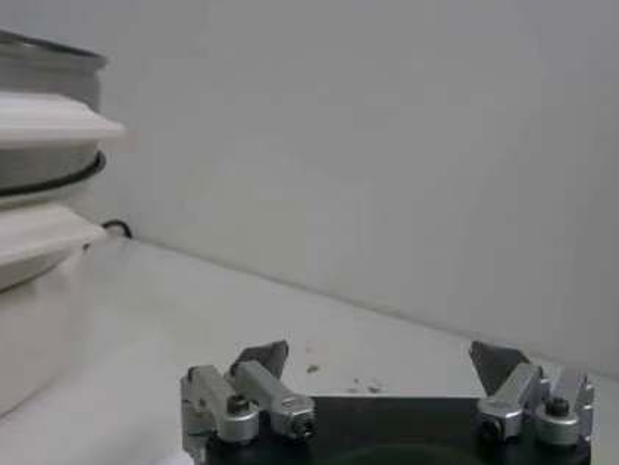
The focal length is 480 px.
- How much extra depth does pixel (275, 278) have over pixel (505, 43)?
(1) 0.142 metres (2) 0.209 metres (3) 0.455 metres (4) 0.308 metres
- 1
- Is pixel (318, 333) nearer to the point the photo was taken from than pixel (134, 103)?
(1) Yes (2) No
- 1
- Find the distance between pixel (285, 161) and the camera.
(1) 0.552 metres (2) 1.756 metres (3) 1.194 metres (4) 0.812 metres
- 1
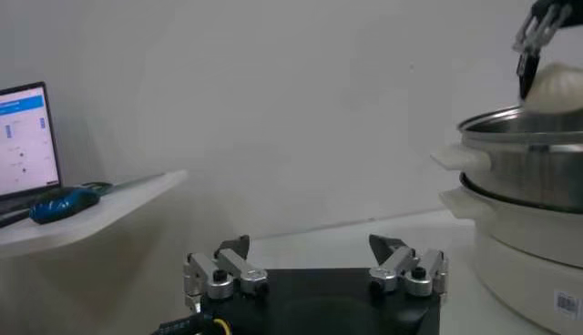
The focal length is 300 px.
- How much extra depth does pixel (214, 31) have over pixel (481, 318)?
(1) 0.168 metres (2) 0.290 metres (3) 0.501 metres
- 2
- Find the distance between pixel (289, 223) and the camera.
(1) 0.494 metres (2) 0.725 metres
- 2
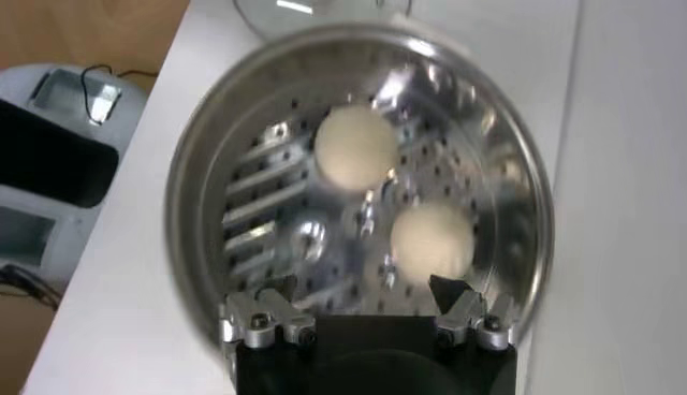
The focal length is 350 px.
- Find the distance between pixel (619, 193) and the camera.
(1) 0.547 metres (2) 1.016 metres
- 1
